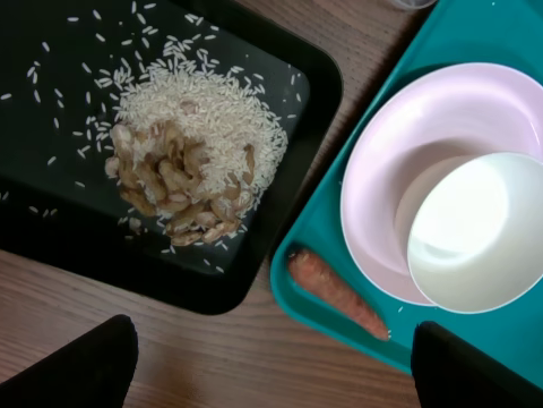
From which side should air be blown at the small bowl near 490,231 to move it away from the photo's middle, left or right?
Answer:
left
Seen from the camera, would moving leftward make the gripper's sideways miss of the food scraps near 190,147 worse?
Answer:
no
